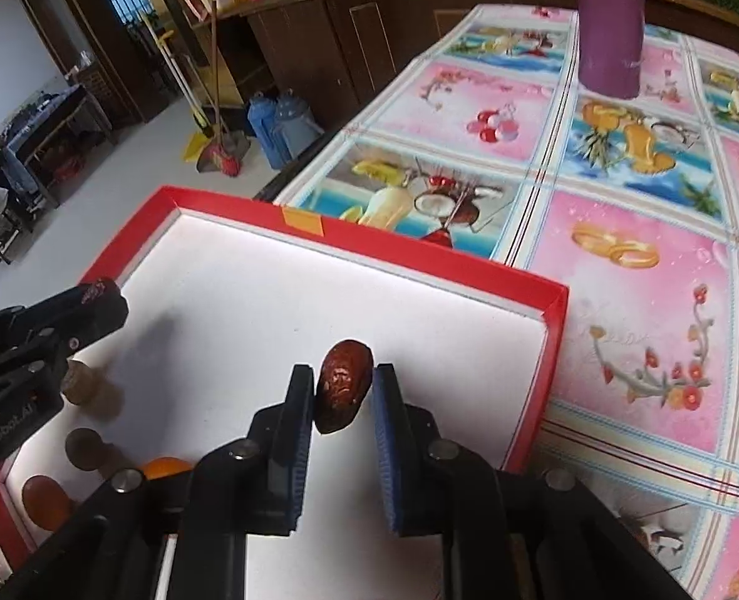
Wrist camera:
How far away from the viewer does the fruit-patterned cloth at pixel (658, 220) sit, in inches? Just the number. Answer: 7.1
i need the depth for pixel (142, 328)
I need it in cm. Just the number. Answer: 20.2
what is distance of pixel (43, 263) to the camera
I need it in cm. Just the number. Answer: 190.7
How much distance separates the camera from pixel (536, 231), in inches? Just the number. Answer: 7.8
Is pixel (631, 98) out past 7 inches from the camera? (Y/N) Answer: Y
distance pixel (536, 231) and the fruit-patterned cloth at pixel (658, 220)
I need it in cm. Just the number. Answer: 8.4
